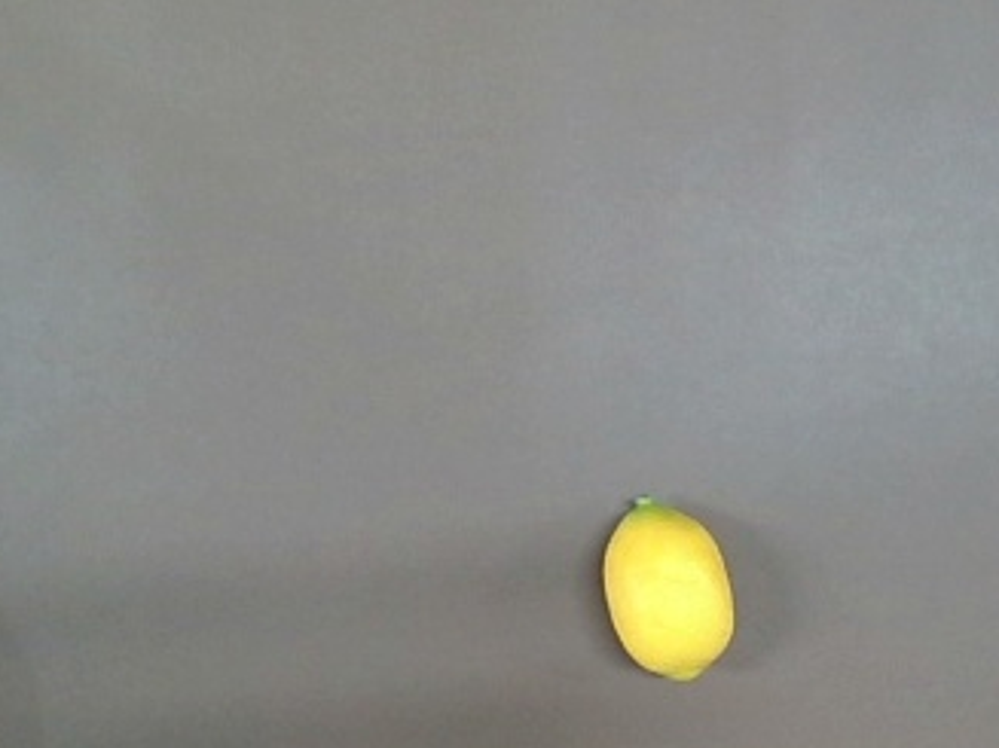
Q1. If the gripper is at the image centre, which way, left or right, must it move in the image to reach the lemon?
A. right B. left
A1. A

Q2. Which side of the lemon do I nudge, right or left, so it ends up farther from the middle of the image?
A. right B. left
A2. B

